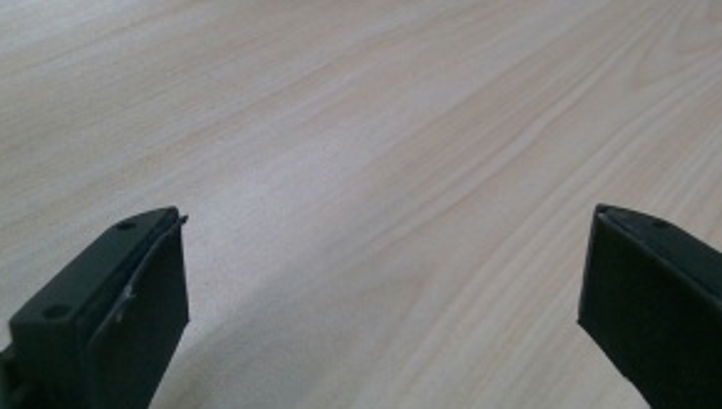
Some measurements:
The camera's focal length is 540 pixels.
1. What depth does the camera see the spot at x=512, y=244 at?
17.5cm
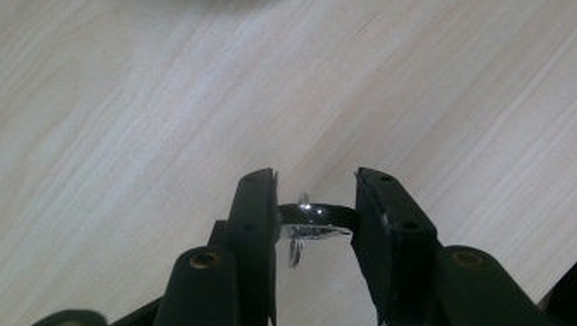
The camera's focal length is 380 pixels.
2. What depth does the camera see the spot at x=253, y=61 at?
17.5cm
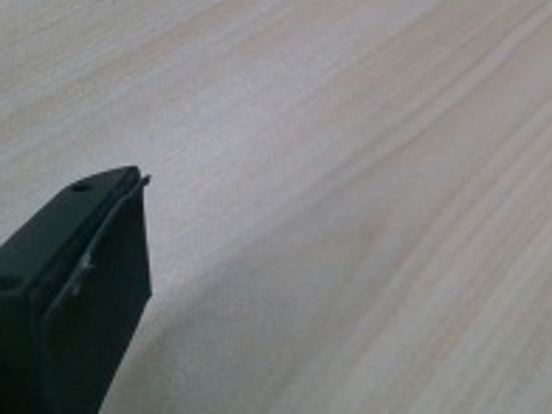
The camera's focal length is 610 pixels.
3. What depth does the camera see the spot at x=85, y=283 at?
7.8cm
